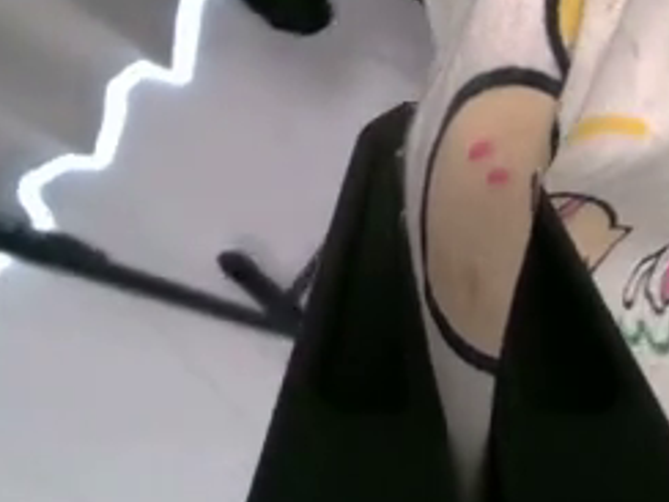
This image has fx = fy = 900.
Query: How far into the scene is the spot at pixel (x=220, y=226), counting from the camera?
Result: About 1.37 m.
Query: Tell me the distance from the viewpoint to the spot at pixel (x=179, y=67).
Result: About 1.44 m.
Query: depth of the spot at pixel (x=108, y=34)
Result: About 1.45 m.
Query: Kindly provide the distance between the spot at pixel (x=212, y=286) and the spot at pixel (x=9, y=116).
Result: About 0.43 m.
